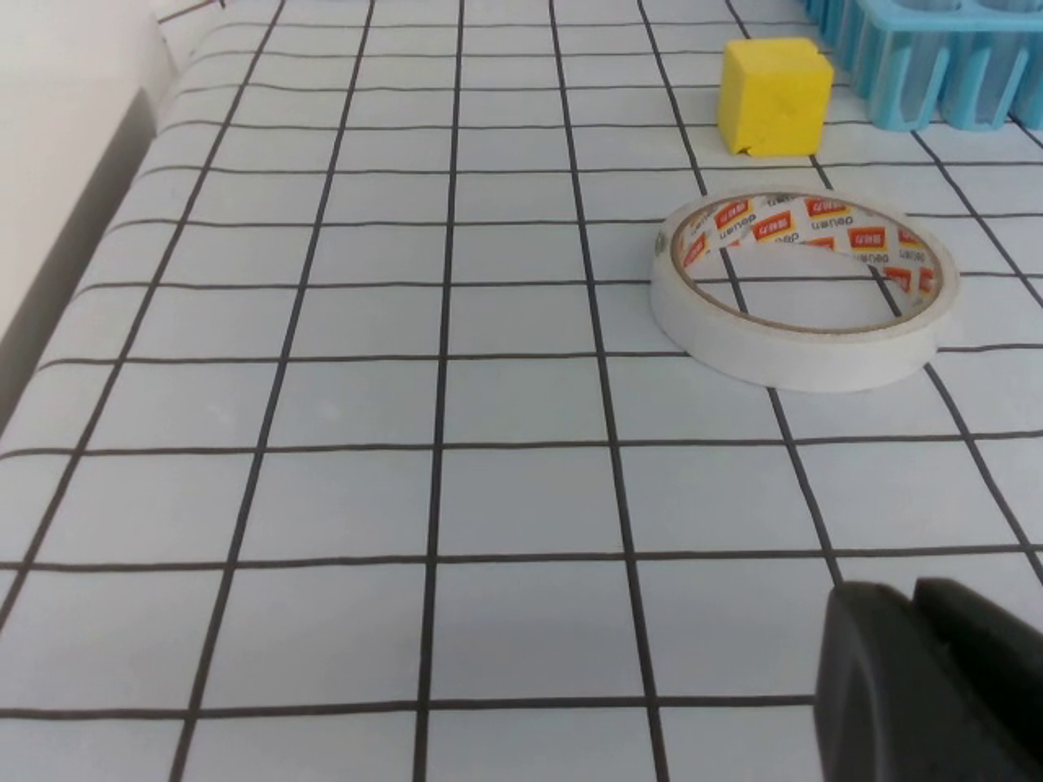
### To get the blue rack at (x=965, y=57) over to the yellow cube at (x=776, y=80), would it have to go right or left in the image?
left

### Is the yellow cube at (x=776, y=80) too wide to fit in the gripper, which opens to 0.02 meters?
yes

